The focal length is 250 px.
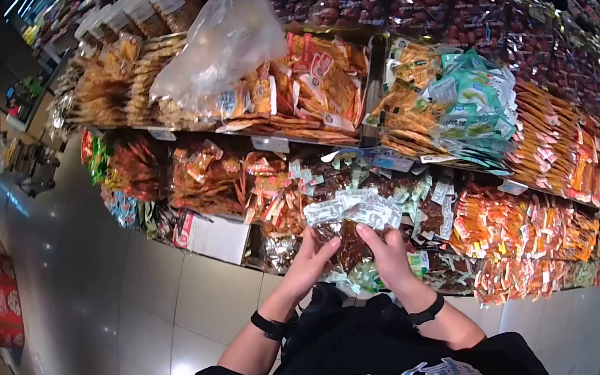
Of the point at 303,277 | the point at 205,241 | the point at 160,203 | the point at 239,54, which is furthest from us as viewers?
the point at 160,203

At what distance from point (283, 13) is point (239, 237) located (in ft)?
2.383

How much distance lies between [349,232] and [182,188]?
0.555 m

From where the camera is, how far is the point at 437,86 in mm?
387

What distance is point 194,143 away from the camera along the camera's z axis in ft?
2.352

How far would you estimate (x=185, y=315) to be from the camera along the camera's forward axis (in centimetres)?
161.1

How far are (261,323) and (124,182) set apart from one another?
2.106ft

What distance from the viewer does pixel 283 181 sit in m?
0.648

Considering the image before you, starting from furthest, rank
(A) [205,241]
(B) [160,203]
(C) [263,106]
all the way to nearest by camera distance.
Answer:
(B) [160,203] > (A) [205,241] > (C) [263,106]

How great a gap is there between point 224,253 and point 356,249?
2.023 feet

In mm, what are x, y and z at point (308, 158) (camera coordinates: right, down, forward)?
(22, -74, 625)

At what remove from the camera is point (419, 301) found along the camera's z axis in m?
0.338

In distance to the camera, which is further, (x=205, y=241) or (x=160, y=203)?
(x=160, y=203)

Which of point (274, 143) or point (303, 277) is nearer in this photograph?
point (303, 277)

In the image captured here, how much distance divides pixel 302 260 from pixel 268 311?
0.104 m

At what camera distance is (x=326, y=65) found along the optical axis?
409 mm

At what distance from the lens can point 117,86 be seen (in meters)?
0.508

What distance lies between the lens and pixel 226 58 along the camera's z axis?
16.42 inches

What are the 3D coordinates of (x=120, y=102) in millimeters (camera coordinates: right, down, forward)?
(-492, -233, 514)

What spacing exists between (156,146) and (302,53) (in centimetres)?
55.7

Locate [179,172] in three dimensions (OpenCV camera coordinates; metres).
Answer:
(-0.378, -0.049, 0.714)

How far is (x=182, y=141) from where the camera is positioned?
28.33 inches

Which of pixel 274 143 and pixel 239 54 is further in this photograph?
pixel 274 143
